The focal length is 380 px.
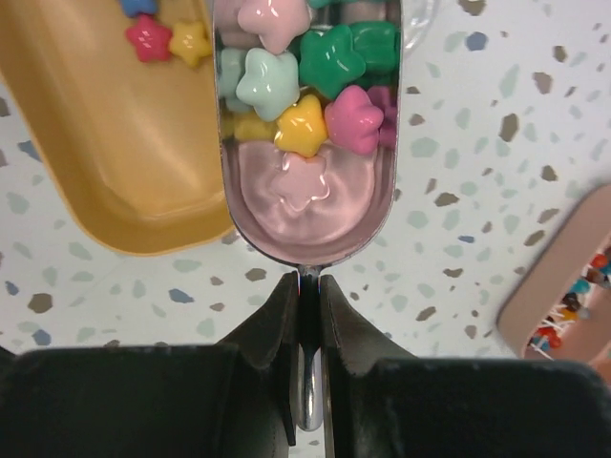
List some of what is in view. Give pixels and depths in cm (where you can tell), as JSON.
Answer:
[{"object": "metal scoop", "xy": [305, 205], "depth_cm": 13.3}, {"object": "orange oval tray", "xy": [104, 181], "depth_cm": 23.8}, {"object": "clear jar", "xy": [416, 24]}]

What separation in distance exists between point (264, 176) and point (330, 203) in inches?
0.98

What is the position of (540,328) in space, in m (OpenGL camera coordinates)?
(0.229, -0.094, -0.375)

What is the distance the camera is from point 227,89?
4.64 inches

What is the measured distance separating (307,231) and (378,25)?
0.070 metres

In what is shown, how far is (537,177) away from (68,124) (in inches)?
13.49

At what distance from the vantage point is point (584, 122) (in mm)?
296

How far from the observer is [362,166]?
130 millimetres

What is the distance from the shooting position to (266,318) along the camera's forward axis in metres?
0.096

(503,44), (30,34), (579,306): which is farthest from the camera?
(579,306)

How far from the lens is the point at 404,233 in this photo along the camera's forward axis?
307mm

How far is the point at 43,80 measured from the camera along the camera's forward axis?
203 millimetres

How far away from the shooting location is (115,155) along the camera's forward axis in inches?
9.17

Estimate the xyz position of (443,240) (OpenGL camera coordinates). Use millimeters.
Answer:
(111, -5, -319)

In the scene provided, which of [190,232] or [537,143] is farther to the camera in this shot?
[537,143]

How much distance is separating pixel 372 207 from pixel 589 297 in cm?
36.0

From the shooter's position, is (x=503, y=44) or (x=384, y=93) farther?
(x=503, y=44)

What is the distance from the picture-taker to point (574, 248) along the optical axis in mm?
316
